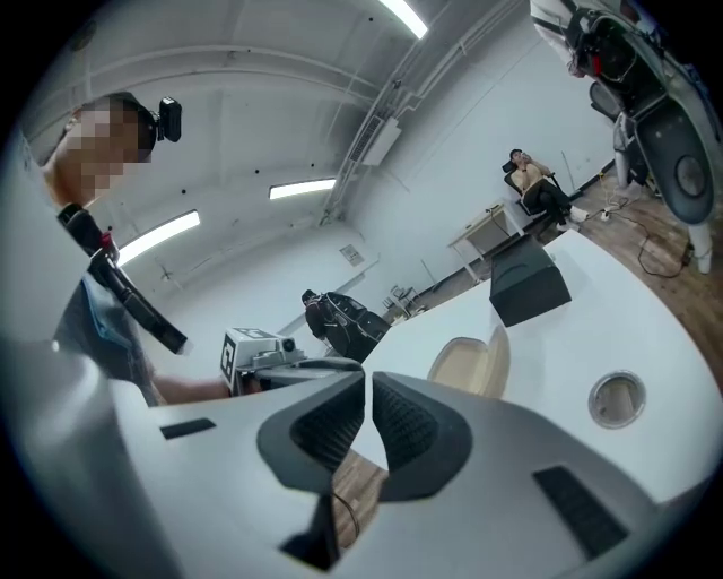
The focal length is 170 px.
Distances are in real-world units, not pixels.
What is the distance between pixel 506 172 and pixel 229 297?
15.402ft

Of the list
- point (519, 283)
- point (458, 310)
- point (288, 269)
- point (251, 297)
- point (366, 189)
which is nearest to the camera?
point (519, 283)

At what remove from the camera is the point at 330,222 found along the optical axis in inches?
162.24

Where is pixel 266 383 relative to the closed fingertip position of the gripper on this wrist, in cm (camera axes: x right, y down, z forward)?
(-10.1, 5.1, 4.6)

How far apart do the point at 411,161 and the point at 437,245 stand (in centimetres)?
175.7

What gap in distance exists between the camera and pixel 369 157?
103.41 inches

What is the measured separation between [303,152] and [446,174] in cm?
245.2

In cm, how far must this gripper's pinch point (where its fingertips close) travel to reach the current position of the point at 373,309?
365.3

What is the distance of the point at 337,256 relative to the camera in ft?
12.56

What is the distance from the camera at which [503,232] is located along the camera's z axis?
2.37 meters

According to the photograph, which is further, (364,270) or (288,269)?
(364,270)

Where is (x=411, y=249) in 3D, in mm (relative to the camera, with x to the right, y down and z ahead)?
(1018, -853, 3765)

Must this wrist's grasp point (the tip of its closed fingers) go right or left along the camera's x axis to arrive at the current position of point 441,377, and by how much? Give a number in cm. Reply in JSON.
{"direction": "right", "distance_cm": 14.8}

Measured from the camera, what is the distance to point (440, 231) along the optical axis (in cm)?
317.9

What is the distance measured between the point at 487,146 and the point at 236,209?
13.274ft

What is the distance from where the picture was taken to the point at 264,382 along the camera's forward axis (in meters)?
0.15

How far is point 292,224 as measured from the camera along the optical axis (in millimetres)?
3170

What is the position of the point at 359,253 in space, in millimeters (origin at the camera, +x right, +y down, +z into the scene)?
(-178, -824, 4209)

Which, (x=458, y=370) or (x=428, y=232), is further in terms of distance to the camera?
(x=428, y=232)

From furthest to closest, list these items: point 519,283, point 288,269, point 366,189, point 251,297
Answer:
point 366,189
point 288,269
point 251,297
point 519,283

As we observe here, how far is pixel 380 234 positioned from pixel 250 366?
13.668 feet

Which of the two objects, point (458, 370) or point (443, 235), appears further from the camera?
point (443, 235)

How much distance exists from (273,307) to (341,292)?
1363mm

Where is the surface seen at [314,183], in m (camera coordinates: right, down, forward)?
(-0.790, -1.556, 2.290)

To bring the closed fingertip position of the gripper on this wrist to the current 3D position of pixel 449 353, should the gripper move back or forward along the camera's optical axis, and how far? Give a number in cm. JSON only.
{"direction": "forward", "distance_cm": 20.8}

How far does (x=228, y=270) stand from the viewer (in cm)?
248.5

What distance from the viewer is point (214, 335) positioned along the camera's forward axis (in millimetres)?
2027
